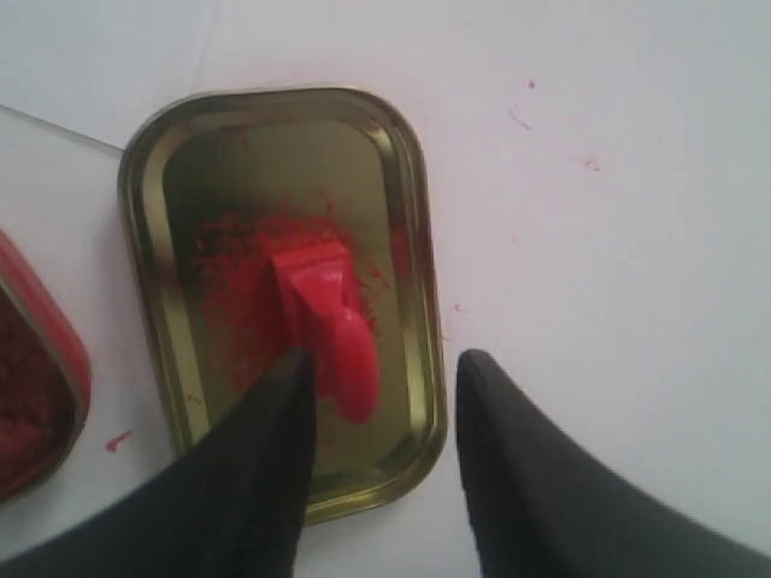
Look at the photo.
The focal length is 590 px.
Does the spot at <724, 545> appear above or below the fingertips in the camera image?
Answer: In the camera image, the spot at <724, 545> is below the fingertips.
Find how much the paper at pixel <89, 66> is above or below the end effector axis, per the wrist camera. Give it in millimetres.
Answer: A correction of 65 mm up.
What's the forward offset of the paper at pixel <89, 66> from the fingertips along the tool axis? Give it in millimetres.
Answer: The paper at pixel <89, 66> is 72 mm ahead.
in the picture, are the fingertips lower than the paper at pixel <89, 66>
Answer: Yes.
